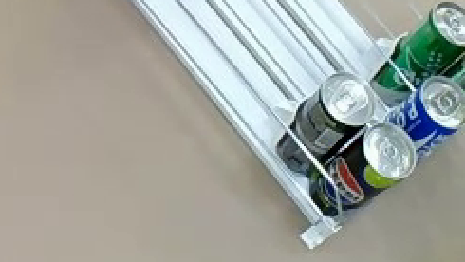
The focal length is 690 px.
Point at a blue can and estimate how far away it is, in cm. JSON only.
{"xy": [435, 111], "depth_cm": 57.7}
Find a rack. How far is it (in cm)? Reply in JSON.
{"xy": [241, 8], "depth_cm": 70.8}
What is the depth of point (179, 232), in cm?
61.9
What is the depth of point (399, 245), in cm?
69.2
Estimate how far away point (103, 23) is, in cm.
65.4
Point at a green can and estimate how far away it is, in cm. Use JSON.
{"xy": [439, 44], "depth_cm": 61.8}
